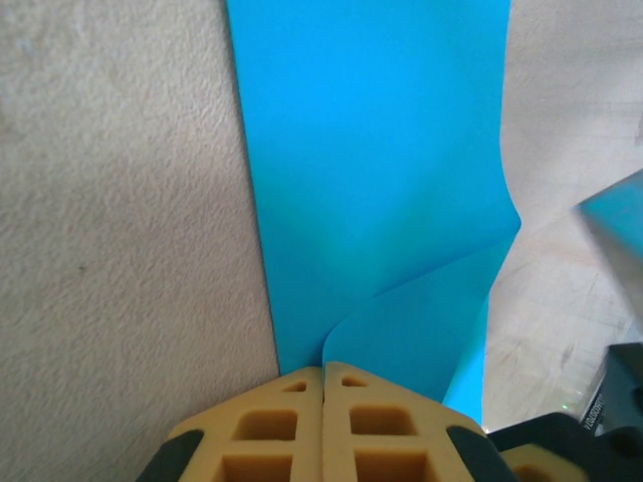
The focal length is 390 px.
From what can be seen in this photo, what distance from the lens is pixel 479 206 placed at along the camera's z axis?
0.129m

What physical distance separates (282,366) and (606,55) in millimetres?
211

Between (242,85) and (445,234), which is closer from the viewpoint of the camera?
(242,85)

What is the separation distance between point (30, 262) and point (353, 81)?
0.065 m

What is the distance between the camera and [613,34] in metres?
0.186

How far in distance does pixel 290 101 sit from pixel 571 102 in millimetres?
154

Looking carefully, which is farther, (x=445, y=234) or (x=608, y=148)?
(x=608, y=148)

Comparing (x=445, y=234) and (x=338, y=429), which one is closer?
(x=338, y=429)

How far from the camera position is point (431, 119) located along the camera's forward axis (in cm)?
10.2

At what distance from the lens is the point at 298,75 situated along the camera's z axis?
2.86 inches

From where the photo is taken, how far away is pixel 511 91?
5.11 inches

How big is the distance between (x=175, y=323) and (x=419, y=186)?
0.069m

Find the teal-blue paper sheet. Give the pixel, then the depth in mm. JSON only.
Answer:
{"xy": [371, 170], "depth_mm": 90}

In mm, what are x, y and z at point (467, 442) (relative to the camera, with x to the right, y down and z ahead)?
(23, 31, 58)

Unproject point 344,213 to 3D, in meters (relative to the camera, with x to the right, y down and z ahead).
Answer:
(0.006, -0.006, 0.087)

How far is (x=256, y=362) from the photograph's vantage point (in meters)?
0.081

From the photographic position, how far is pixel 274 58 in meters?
0.068

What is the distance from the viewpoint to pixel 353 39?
3.10 inches
